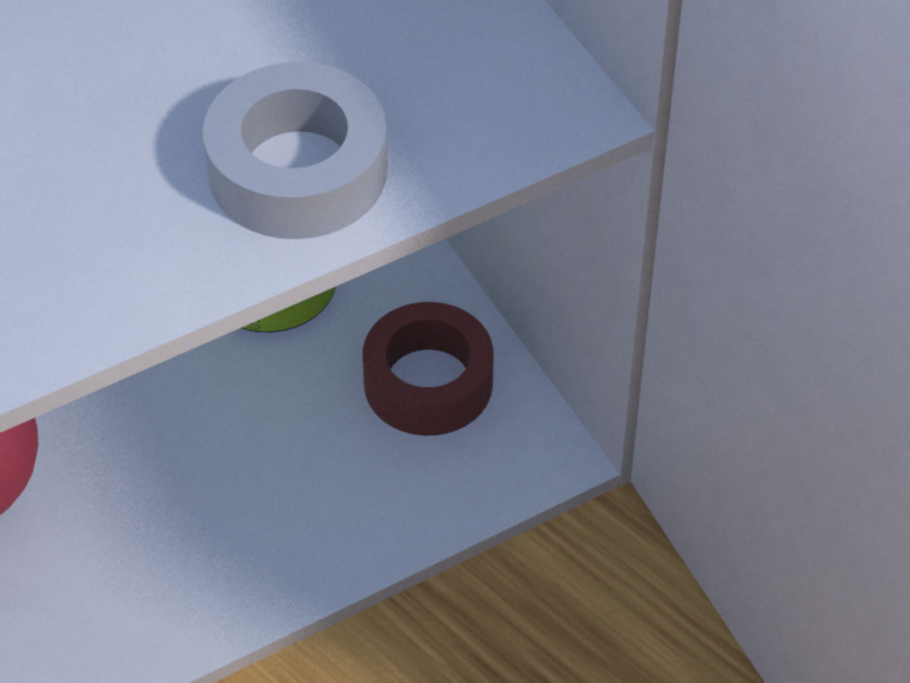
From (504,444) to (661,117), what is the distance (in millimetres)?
200

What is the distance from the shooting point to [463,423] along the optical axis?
89.5cm

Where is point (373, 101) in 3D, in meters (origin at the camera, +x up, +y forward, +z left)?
(0.072, 0.716, 0.025)

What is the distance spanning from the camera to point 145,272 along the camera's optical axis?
0.70 metres

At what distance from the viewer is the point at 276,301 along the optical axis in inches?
27.46

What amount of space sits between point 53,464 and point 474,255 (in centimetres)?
18.2

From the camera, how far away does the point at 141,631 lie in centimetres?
84.3

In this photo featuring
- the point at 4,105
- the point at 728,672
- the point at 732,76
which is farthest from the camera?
the point at 728,672

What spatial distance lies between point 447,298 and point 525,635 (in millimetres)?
151

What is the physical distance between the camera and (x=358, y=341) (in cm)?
92.2

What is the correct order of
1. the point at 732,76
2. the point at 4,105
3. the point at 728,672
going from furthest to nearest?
the point at 728,672, the point at 4,105, the point at 732,76

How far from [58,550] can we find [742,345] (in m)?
0.27

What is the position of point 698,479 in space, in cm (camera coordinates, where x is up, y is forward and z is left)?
(-4.8, 82.3, -8.4)

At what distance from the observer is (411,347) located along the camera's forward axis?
36.07 inches

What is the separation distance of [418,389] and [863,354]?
0.25 metres

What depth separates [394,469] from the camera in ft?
2.91

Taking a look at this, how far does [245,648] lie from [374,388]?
11.2 cm

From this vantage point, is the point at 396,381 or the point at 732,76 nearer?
the point at 732,76

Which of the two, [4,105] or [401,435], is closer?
[4,105]

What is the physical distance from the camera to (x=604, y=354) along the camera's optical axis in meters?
0.85

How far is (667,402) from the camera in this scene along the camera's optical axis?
0.82 meters

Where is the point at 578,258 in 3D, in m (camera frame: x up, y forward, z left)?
(0.029, 0.834, -0.044)

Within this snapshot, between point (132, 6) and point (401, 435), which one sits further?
point (401, 435)
